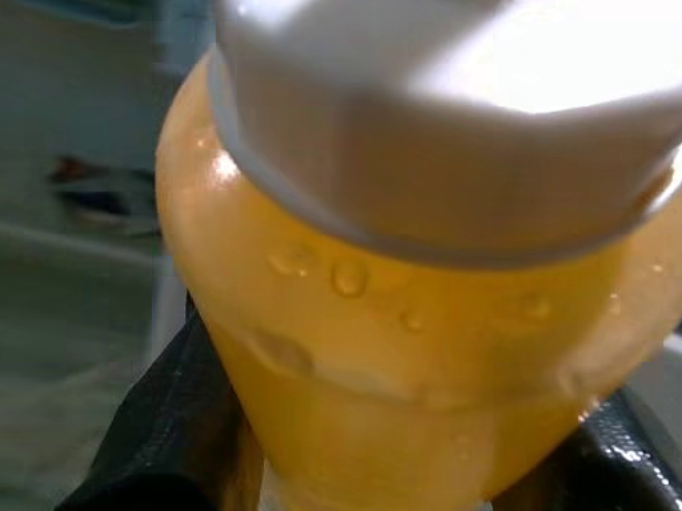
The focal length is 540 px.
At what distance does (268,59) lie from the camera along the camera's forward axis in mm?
60

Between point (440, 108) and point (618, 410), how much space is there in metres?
0.043

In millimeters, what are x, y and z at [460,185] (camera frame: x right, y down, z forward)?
(13, -8, 61)

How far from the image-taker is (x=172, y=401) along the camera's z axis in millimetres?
61

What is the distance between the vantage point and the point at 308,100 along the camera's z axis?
60mm

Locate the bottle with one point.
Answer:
[429, 336]

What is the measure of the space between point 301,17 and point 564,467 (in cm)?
6.0

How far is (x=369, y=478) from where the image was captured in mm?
65

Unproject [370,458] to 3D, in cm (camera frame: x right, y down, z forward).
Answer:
(0.3, 2.3, 6.3)

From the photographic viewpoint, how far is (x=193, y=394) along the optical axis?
62 mm

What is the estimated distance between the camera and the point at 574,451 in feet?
0.210

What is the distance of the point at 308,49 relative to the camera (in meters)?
0.058

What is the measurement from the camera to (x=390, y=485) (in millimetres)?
66
